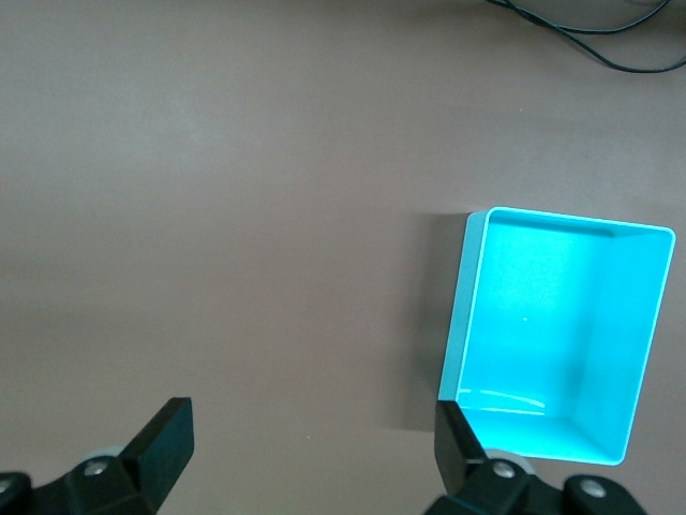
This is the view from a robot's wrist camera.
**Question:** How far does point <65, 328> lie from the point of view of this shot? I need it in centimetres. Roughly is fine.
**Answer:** 61 centimetres

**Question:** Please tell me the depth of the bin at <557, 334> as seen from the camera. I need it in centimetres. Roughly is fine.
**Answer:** 62 centimetres

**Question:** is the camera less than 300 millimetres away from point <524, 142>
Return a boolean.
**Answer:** false

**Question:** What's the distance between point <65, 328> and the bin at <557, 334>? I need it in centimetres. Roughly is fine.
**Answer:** 73 centimetres

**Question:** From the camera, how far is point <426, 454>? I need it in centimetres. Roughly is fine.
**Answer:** 65 centimetres

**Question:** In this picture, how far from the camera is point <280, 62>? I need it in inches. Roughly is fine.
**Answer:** 22 inches

